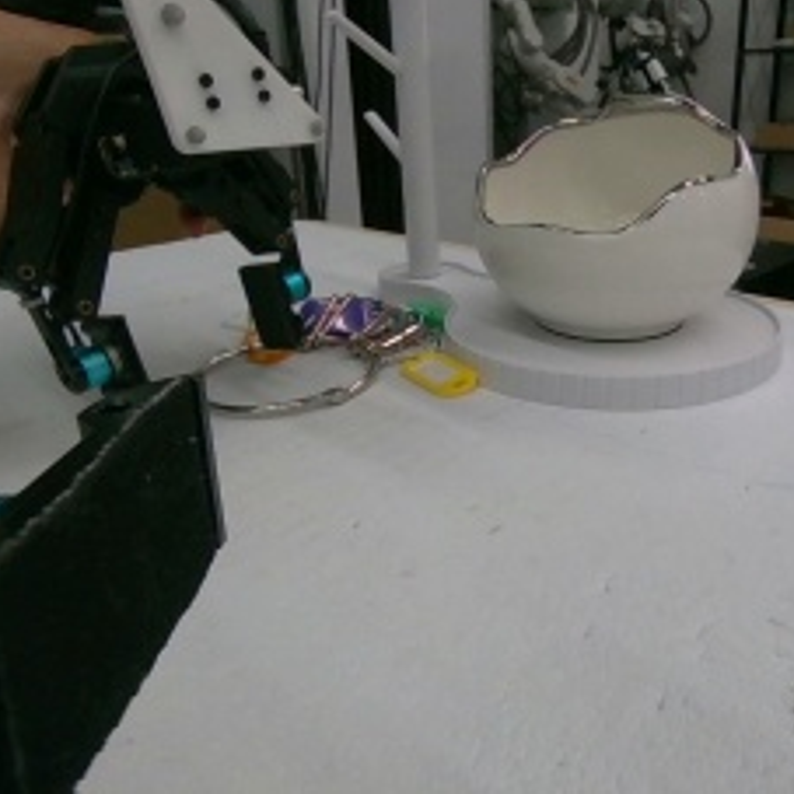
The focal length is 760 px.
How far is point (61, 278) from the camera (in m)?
0.269
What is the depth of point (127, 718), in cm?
17.0
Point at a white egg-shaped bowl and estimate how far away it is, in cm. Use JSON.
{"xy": [617, 204], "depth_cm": 40.3}
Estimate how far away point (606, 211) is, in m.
0.404
